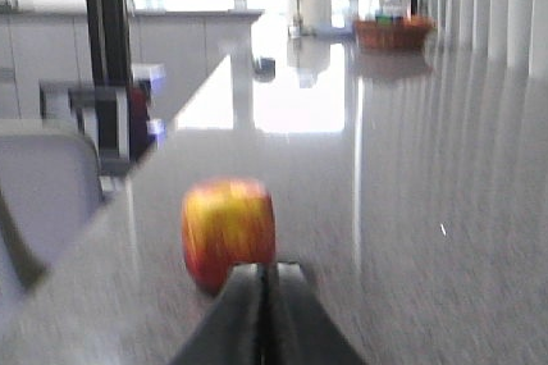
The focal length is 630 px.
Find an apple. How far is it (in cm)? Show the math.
Location: (227, 218)
Edge pixels: (182, 236), (274, 236)
Apparent span = 274 - 182 = 92 px
True span: about 6.4 cm
Depth = focal length * true span / apparent span = 630 * 6.4 / 92 = 43.8 cm
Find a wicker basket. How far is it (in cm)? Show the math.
Location: (406, 35)
Edge pixels: (357, 37), (428, 32)
Apparent span = sqrt((428 - 357)^2 + (37 - 32)^2) = 71 px
True span: about 19.8 cm
Depth = focal length * true span / apparent span = 630 * 19.8 / 71 = 175.7 cm
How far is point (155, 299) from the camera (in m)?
0.438
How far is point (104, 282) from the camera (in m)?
0.462
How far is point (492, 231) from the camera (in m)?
0.545
